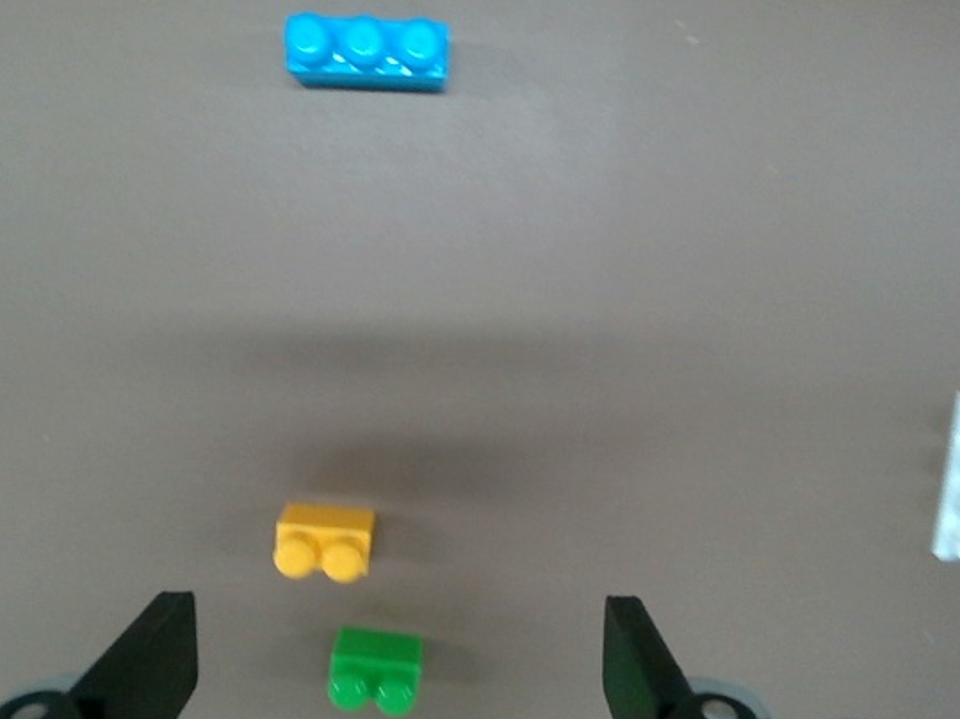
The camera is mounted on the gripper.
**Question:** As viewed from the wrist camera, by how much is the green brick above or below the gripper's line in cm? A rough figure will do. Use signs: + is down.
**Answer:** +19

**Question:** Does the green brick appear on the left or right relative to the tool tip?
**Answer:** left

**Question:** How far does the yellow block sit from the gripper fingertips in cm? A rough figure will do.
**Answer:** 31

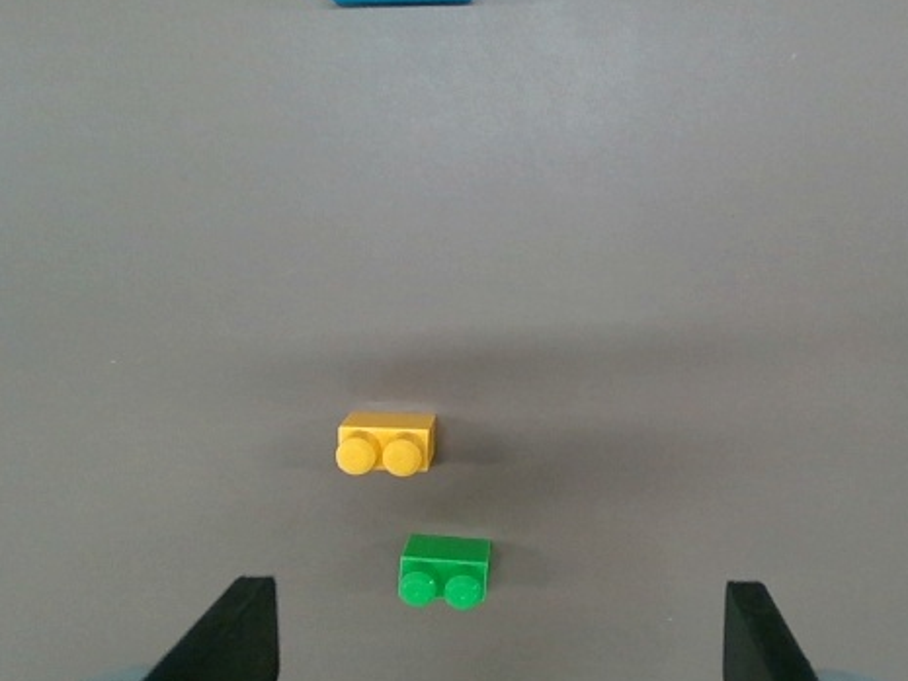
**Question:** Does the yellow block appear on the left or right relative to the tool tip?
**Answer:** left

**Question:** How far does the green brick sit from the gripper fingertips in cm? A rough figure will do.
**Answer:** 40

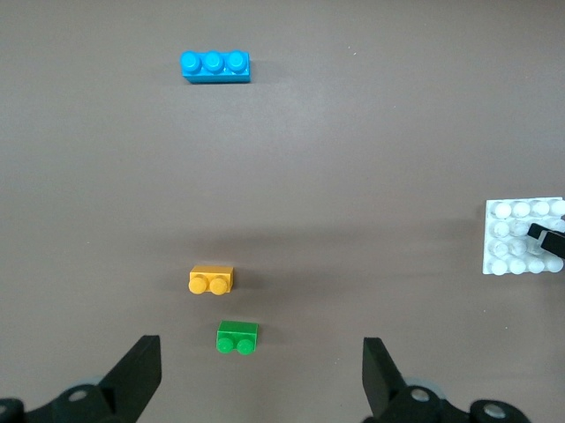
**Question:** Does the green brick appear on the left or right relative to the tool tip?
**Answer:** left

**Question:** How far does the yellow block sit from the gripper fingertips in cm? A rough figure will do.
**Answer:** 37

